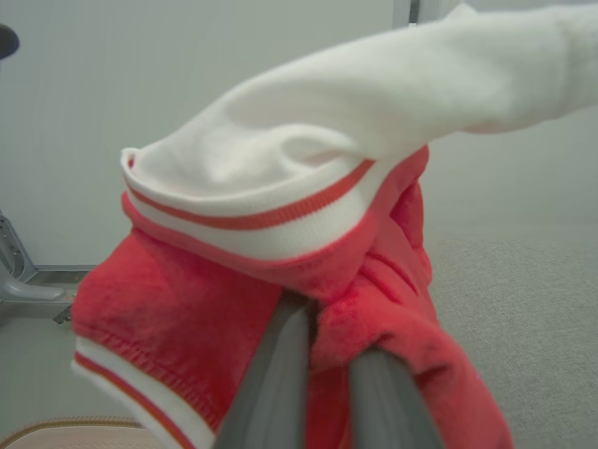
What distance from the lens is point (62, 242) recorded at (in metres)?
0.791

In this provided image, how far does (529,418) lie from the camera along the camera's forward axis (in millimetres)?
204

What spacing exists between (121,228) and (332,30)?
65.0cm

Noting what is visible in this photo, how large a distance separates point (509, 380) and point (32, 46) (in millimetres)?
883

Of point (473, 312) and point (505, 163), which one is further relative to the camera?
point (505, 163)

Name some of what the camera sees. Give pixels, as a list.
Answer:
- fabric (268, 249)

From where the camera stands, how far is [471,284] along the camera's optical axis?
32.3cm

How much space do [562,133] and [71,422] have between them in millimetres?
984

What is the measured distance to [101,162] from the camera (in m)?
0.685

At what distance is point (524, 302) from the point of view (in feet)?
0.940

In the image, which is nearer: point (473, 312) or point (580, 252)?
point (473, 312)

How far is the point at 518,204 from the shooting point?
68.4 centimetres

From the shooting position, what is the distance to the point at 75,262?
32.35 inches

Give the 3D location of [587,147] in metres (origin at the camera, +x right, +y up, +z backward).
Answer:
(0.631, 0.169, -0.611)

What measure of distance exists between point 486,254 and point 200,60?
585mm

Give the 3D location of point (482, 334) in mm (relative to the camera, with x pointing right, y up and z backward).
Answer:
(170, -102, -270)

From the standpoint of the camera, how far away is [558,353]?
235 mm

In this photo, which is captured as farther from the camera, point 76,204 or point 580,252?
point 76,204
